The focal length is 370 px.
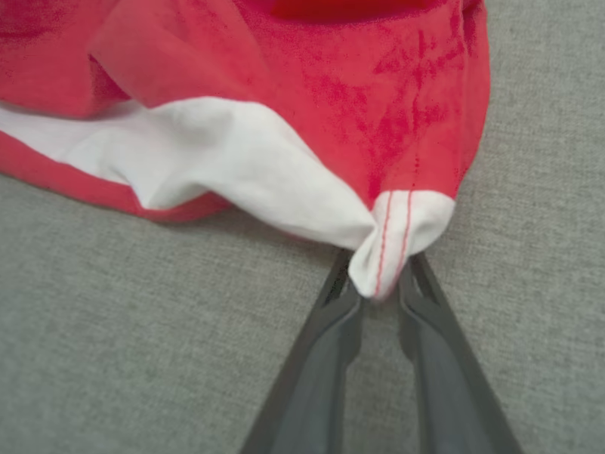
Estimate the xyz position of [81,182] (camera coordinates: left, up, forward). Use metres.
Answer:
(0.081, 0.017, 0.152)

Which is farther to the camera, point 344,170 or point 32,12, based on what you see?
point 32,12

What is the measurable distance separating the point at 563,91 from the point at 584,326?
0.085 meters

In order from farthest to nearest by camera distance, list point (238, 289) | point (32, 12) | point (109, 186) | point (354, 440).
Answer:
point (32, 12) > point (109, 186) > point (238, 289) > point (354, 440)

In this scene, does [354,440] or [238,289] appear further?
[238,289]

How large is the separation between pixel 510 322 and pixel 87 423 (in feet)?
0.391

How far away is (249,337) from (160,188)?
5.4 centimetres

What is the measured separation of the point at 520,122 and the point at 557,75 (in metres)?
0.029

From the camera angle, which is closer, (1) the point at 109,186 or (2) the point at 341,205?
(2) the point at 341,205

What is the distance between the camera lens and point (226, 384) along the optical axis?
10.5 centimetres

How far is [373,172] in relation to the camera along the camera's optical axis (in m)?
0.115

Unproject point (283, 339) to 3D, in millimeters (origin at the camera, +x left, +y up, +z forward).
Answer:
(5, -31, 105)

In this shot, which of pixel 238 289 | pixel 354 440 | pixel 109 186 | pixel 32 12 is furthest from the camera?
pixel 32 12

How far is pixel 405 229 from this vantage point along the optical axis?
8.9cm

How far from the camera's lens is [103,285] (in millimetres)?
133

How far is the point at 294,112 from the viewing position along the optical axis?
0.440 feet

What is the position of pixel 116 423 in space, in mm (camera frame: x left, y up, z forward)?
(50, -54, 111)

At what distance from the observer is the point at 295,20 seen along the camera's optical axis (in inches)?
6.35

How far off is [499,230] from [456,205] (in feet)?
0.048

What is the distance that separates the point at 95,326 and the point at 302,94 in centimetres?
10.4

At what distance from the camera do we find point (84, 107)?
0.162 metres

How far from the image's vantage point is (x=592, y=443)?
73mm

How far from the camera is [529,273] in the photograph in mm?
93
